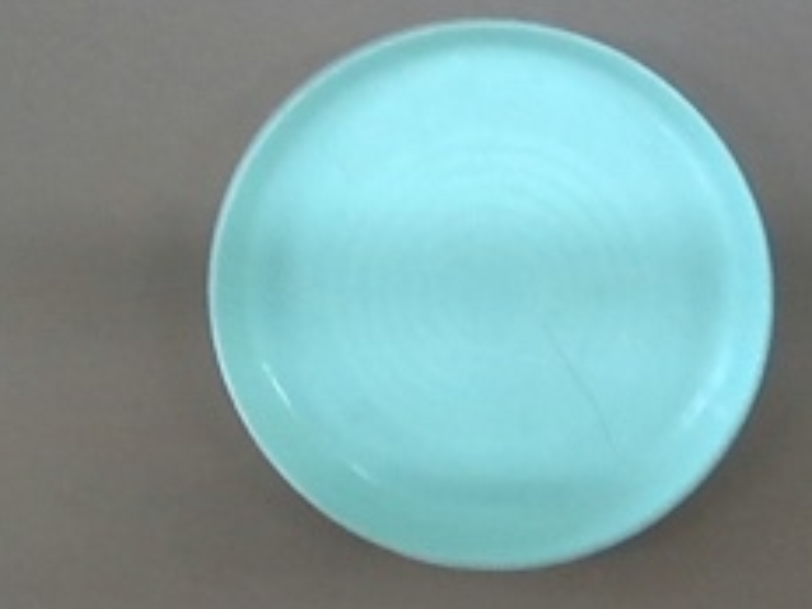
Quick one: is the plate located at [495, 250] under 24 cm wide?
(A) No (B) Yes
B
